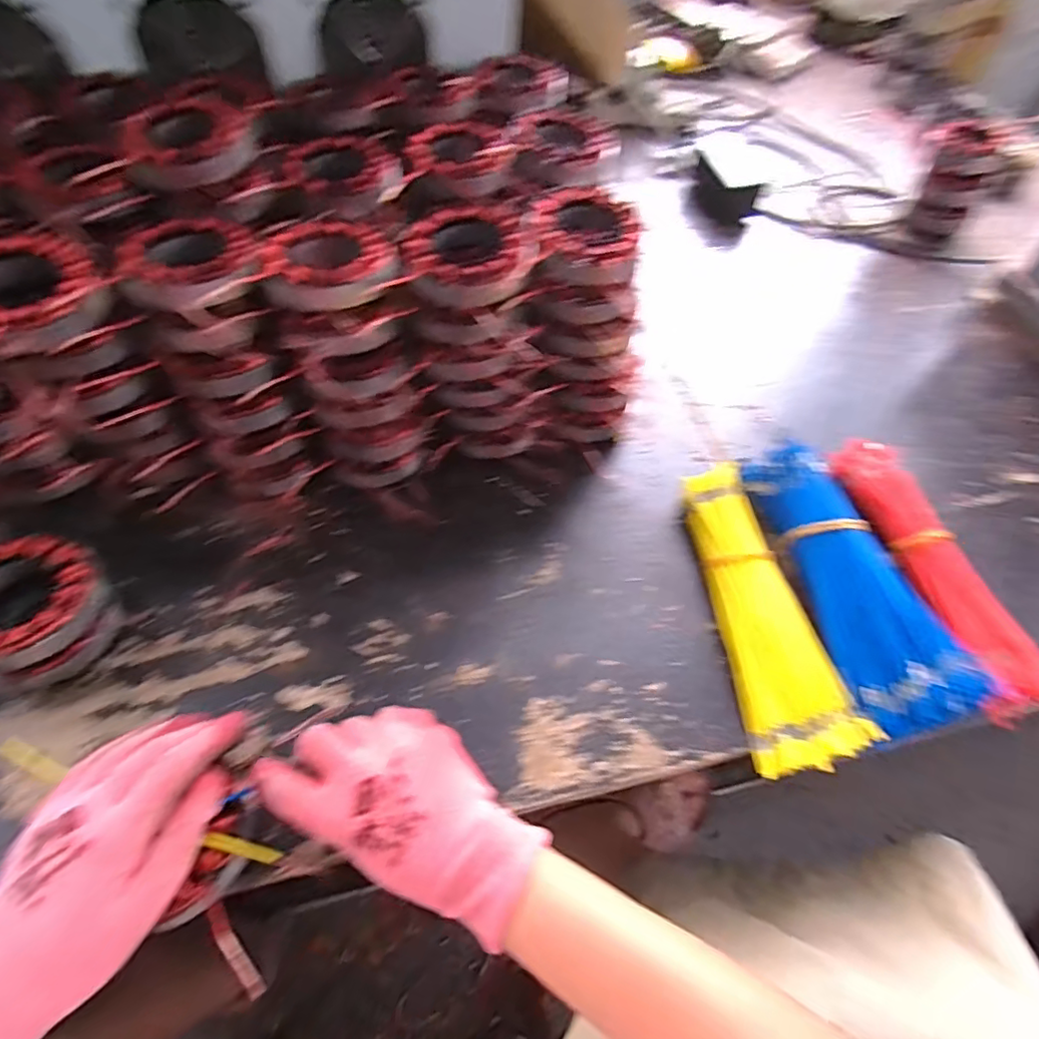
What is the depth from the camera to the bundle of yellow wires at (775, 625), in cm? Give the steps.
Edges: (683, 485), (836, 764)
True size parallel to the image plane ~ 24.5 cm
Size in the image = sqrt((836 - 683)**2 + (764 - 485)**2) = 318 px
Focal length ~ 580 px
Distance = focal length * true size / size in the image = 580 * 24.5 / 318 = 44.7 cm
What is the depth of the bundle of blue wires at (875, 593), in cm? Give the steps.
Edges: (744, 461), (948, 724)
True size parallel to the image plane ~ 26.4 cm
Size in the image = sqrt((948 - 744)**2 + (724 - 461)**2) = 333 px
Distance = focal length * true size / size in the image = 580 * 26.4 / 333 = 46.0 cm
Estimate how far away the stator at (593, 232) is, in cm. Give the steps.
Edges: (533, 231), (641, 231)
True size parallel to the image plane ~ 7.9 cm
Size in the image = 641 - 533 = 108 px
Distance = focal length * true size / size in the image = 580 * 7.9 / 108 = 42.4 cm
